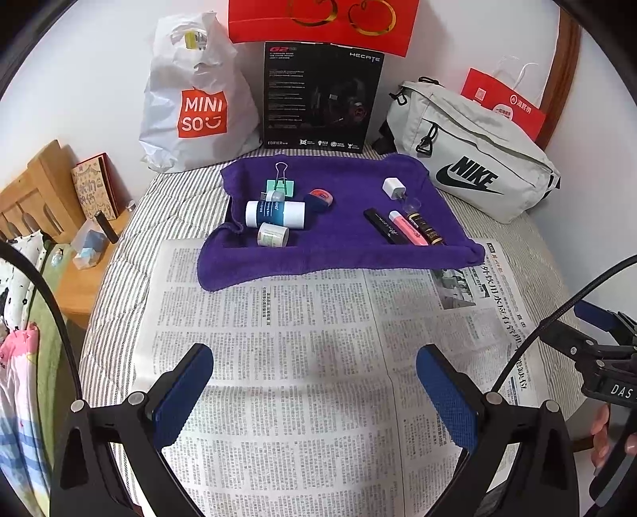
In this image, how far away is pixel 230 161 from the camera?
424 mm

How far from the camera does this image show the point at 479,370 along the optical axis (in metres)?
0.228

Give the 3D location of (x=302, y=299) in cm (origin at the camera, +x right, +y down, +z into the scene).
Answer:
(-1.4, 2.6, 27.3)

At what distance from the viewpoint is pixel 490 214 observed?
40.3cm

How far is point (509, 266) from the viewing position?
1.065 ft

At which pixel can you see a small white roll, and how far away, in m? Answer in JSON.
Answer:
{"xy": [272, 235], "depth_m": 0.282}

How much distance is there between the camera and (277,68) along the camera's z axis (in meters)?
0.306

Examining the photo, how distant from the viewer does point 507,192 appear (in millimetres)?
348

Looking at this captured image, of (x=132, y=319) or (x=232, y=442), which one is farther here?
(x=132, y=319)

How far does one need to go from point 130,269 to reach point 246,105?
32.6 cm

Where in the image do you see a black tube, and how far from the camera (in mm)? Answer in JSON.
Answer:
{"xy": [385, 226], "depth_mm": 327}

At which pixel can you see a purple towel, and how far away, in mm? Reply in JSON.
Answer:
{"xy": [339, 254], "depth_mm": 273}

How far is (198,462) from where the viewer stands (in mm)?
159

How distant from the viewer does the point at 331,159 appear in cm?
38.3

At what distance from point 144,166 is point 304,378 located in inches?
27.02

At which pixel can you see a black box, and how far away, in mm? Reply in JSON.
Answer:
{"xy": [322, 95], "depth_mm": 360}

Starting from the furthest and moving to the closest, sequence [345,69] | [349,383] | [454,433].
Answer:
[345,69] > [349,383] > [454,433]

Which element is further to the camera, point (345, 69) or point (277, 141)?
point (277, 141)

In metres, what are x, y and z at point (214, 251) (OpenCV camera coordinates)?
(-0.111, -0.028, 0.254)

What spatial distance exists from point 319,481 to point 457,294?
0.925ft

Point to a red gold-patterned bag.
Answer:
[322, 20]

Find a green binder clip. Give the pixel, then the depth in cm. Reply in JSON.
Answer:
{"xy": [280, 183], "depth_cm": 35.1}

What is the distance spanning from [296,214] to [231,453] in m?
0.275
